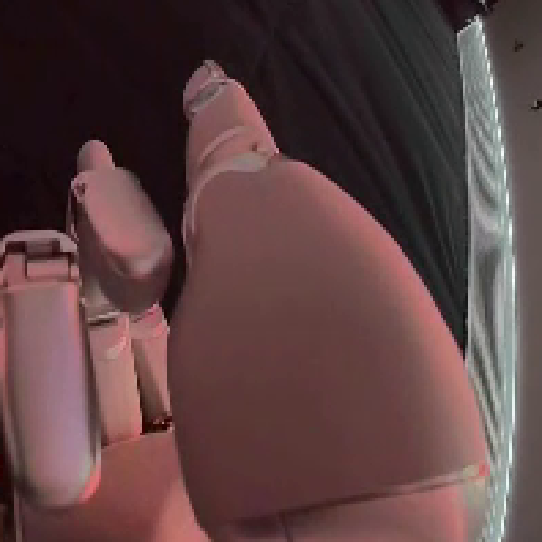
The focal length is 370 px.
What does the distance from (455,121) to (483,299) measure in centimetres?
91.0

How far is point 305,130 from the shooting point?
939 millimetres

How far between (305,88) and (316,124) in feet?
0.284

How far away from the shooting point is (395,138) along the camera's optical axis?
1353mm

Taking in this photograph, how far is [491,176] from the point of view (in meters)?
2.010

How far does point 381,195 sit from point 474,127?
4.956 ft

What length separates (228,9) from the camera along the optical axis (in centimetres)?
78.9

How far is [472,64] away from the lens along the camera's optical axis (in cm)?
259.1

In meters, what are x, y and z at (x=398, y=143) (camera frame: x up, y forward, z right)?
(0.377, 1.361, 0.499)

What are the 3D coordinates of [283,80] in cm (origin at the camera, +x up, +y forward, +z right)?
(39.0, 90.7, 4.0)

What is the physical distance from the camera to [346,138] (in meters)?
1.090

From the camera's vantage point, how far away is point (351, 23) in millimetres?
1316

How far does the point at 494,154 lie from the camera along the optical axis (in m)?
2.103

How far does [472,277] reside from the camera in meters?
1.644

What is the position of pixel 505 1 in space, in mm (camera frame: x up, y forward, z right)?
(1776, 2600, 2154)

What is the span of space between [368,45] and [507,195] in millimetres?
1177
